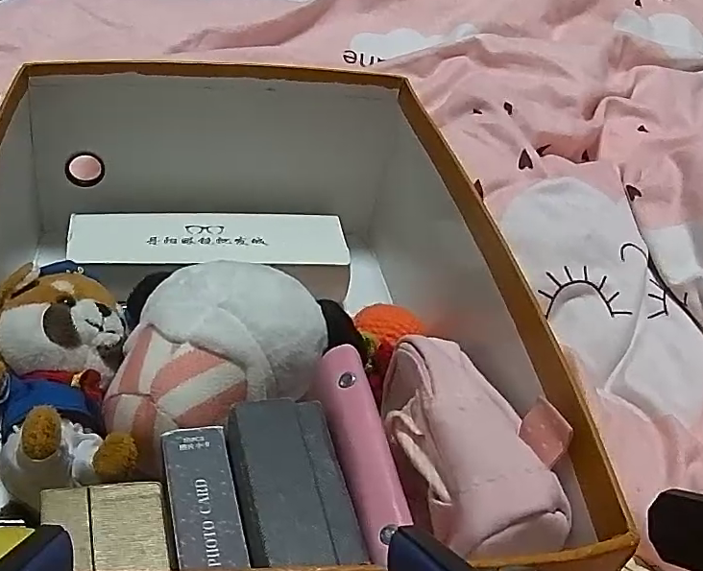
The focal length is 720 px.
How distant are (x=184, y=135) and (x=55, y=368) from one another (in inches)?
6.81

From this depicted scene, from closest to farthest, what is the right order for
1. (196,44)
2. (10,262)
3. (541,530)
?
(541,530)
(10,262)
(196,44)

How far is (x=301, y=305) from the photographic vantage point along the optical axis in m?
0.321

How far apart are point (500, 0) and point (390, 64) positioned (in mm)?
182

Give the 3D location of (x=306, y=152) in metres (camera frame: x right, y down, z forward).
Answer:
(-0.025, -0.080, 0.427)

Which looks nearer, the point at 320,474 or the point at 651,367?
the point at 320,474

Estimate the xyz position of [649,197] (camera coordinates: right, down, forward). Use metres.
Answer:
(0.209, -0.065, 0.468)

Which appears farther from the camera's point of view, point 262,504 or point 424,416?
point 424,416

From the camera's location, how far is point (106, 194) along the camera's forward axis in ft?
1.363

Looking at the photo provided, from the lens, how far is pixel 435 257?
36.9 centimetres

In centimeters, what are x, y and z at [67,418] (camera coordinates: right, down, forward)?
(-11.4, 5.3, 27.1)

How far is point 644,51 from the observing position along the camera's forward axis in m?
0.693

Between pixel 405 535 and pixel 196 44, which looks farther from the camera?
pixel 196 44

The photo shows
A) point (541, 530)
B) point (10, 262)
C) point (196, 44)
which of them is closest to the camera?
point (541, 530)

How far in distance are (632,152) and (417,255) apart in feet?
0.966

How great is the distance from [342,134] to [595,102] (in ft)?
0.969

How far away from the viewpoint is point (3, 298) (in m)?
0.299

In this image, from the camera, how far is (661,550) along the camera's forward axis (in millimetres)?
166

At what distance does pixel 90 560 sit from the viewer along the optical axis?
0.209m

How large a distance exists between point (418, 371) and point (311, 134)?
0.645 ft

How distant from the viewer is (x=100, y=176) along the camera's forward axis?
0.409m

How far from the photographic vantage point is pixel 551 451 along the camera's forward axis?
0.769ft

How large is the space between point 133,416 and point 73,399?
0.028 metres
